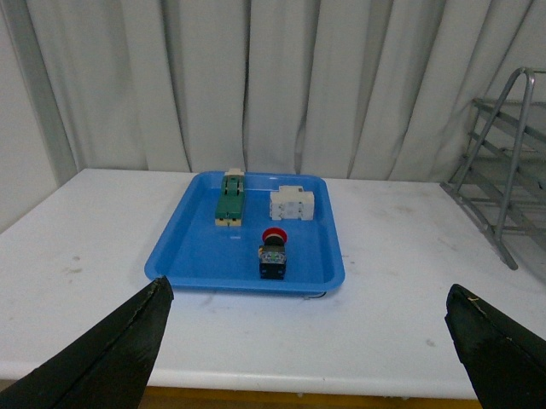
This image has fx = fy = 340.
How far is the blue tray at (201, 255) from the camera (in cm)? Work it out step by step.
True size ≈ 25.9 cm
Edge pixels: (166, 228), (336, 236)
Size in the image = √((336 − 166)² + (236 − 228)²) = 170 px
Depth = focal length × true size / size in the image = 340 × 25.9 / 170 = 51.8 cm
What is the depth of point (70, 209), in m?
0.617
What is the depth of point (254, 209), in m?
0.633
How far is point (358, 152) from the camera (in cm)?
71.2
